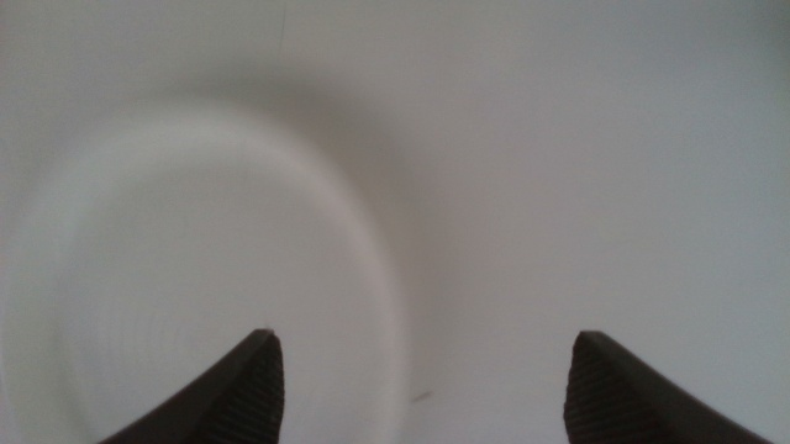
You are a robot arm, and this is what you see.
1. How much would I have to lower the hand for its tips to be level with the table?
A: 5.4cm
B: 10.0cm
B
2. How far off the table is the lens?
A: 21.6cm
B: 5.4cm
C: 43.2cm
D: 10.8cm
A
